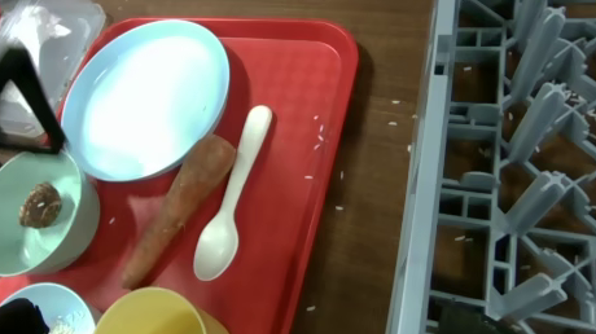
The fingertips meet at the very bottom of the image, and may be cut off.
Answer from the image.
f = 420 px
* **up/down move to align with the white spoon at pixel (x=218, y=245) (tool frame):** down: 0.122m
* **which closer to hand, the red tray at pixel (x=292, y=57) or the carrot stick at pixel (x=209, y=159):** the carrot stick
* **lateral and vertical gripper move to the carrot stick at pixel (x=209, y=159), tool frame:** left: 0.025m, down: 0.064m
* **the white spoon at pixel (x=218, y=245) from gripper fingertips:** 0.237m
